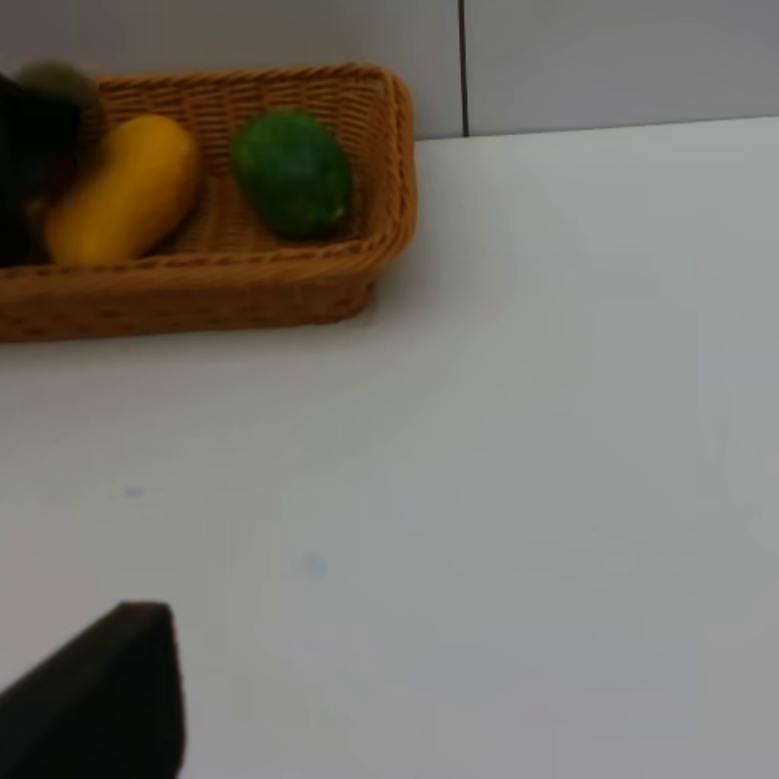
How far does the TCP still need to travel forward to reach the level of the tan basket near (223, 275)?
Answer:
14.8 inches
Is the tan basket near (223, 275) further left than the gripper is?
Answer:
yes
